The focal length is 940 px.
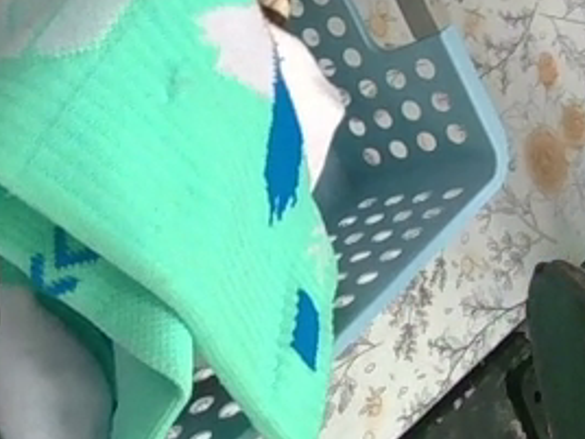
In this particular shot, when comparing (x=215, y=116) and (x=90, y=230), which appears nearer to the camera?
(x=90, y=230)

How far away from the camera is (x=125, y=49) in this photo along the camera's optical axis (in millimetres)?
209

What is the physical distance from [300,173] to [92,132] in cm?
9.1

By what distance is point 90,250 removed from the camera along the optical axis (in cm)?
22.0

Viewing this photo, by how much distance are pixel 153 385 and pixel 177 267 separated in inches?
1.22

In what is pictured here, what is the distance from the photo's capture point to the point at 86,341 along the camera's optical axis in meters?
0.26

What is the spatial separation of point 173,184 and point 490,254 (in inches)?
12.14

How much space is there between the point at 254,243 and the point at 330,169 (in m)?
0.17

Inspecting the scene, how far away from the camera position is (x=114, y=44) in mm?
207

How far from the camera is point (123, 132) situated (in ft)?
0.68

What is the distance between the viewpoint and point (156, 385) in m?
0.23

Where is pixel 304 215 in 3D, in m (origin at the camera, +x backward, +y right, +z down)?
(-0.290, 0.003, -0.002)

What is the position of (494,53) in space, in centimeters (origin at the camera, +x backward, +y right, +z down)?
(-51.9, 11.2, -9.3)

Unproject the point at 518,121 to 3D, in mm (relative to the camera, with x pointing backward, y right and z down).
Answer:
(-525, 126, -56)

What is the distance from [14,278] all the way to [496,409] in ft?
0.99

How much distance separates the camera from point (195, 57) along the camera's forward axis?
0.732ft

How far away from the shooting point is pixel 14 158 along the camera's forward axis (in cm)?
19.6

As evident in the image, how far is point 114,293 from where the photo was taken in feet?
0.72

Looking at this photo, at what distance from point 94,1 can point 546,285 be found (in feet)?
0.40
